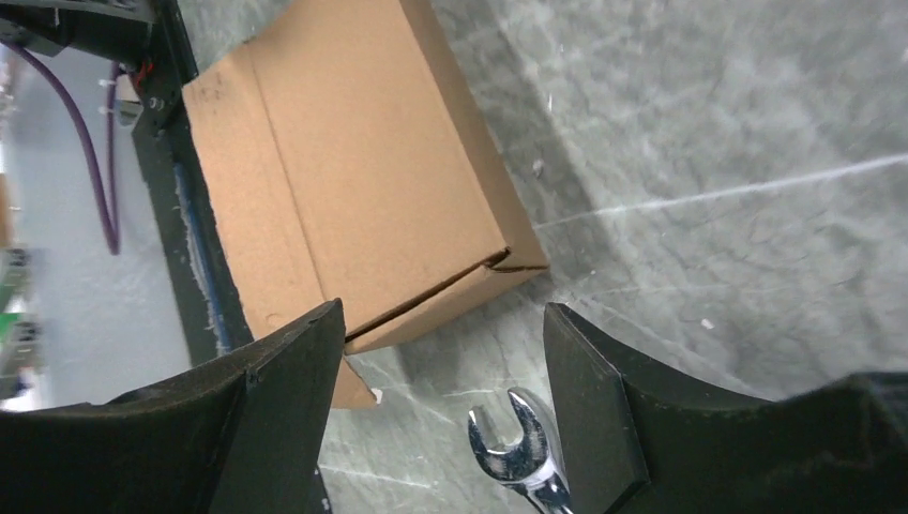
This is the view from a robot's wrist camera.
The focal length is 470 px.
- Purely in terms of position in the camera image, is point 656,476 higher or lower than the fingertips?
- Lower
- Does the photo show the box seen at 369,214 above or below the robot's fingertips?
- Above
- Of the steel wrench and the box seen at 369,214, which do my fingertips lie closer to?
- The box
